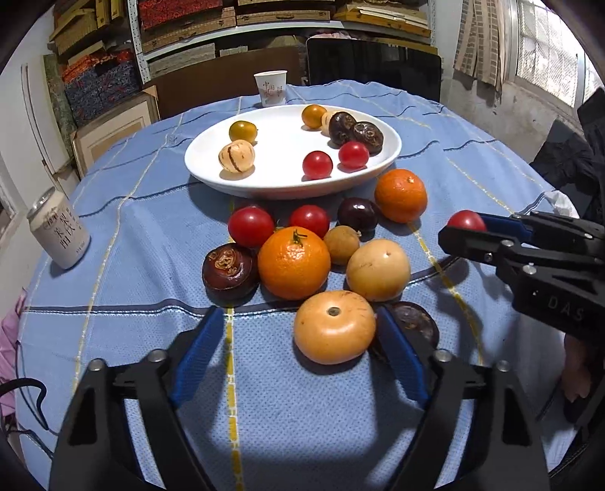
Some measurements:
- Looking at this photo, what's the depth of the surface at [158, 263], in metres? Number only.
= 0.171
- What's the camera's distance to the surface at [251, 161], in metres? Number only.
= 0.227
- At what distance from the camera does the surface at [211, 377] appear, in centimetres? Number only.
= 11.8
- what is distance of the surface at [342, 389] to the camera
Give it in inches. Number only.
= 4.4
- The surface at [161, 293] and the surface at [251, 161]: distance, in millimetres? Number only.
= 156
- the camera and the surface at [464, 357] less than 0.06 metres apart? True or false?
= False.
